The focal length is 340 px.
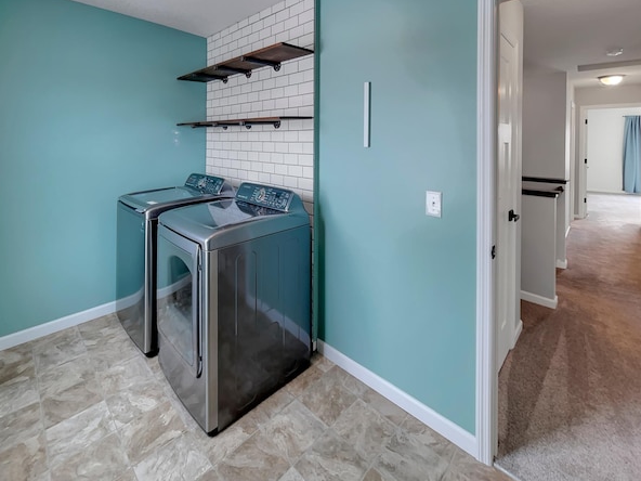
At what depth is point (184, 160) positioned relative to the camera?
314 centimetres

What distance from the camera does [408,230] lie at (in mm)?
1780

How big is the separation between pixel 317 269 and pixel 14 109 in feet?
7.47

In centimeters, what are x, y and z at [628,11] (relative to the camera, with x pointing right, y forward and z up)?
(206, 235, 154)

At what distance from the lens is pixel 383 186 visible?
1.87 meters

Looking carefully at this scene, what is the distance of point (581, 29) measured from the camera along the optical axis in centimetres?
264

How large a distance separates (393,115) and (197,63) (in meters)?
2.20

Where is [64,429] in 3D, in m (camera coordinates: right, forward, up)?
(-1.27, 1.68, -0.94)

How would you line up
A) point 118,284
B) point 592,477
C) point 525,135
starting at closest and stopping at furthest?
point 592,477, point 118,284, point 525,135

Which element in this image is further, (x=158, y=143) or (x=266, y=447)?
(x=158, y=143)

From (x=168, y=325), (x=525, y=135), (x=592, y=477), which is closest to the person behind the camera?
(x=592, y=477)

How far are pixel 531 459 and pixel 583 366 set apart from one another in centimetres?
105

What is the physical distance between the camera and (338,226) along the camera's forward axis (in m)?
2.16

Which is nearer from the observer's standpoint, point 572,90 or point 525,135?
point 525,135

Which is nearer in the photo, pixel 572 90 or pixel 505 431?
pixel 505 431

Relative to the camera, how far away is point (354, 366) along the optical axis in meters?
2.14

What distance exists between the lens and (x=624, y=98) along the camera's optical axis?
219 inches

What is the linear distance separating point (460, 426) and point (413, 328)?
48cm

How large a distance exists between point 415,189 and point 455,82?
496 mm

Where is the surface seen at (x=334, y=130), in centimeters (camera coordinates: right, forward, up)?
(8, 211, 68)

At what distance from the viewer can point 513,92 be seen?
2.17 meters

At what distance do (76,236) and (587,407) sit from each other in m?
3.51

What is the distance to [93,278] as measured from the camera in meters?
2.71
